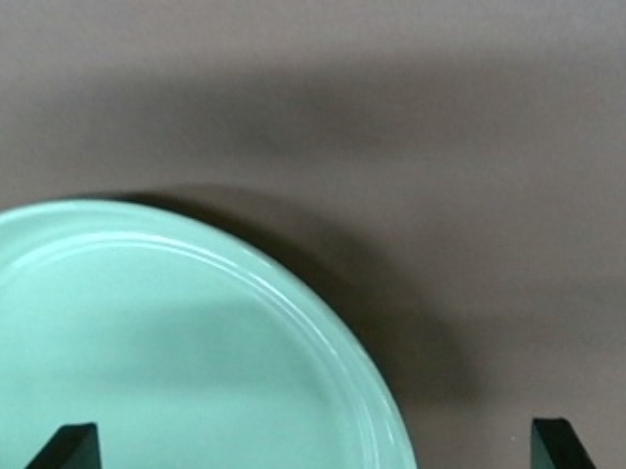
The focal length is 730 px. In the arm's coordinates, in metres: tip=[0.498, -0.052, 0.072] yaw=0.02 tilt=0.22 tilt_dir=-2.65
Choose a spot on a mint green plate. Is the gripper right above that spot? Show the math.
Mint green plate: at (134, 411)
Where the gripper would land: (357, 341)
Gap right in the image ≈ -0.086 m
Gap up in the image ≈ -0.046 m
Image right, in the arm's axes = (cos(yaw), sin(yaw)) = (cos(0.02), sin(0.02)) = (1.000, 0.020)
Image up, in the arm's axes = (-sin(yaw), cos(yaw)) = (-0.020, 1.000)
Move = gap right × image right + gap up × image up = -0.086 × (1.000, 0.020) + (-0.046) × (-0.020, 1.000) = (-0.085, -0.048) m
Target = tip + move = (0.498, -0.052) + (-0.085, -0.048) = (0.413, -0.100) m
Distance to move = √((-0.085)² + (-0.048)²) = 0.098 m
Lined up (within 0.02 m)? 0.098 ≥ 0.02, so no
